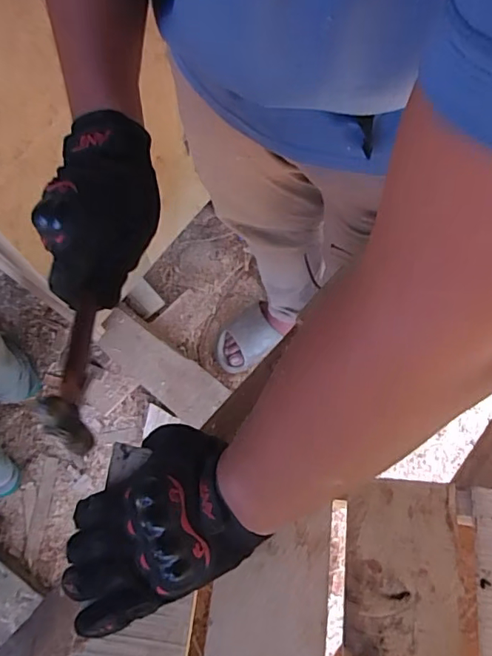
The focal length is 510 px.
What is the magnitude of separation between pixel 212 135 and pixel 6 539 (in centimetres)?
103.6

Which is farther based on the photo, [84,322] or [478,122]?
[84,322]

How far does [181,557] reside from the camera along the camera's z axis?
0.38 meters

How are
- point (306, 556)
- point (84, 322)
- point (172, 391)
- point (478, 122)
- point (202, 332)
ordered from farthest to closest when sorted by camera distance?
point (202, 332) → point (172, 391) → point (306, 556) → point (84, 322) → point (478, 122)

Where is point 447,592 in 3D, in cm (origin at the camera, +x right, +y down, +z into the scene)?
(15.7, 20.7, 40.0)

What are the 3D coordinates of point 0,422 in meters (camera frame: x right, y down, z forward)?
(-0.604, 0.233, 1.239)

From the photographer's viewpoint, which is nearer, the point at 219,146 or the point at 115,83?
the point at 115,83

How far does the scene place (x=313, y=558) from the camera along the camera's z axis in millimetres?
407

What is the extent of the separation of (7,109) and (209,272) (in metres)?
0.78

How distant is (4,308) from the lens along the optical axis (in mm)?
1322

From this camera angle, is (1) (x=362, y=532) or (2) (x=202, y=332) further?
(2) (x=202, y=332)

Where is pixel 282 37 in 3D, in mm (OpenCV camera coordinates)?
(21, -162, 283)

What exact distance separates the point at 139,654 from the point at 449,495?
0.909 ft

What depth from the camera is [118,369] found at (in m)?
1.25

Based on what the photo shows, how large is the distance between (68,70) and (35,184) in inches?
12.97

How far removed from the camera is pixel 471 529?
1.369ft

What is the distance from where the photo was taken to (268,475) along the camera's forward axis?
0.929 feet

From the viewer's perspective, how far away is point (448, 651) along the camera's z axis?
384mm

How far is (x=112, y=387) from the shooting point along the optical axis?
123.8 cm

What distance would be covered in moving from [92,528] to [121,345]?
0.84 metres

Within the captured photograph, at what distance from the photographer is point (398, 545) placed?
1.357 ft

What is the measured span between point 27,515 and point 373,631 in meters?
1.02

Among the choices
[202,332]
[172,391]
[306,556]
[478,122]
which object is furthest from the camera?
[202,332]
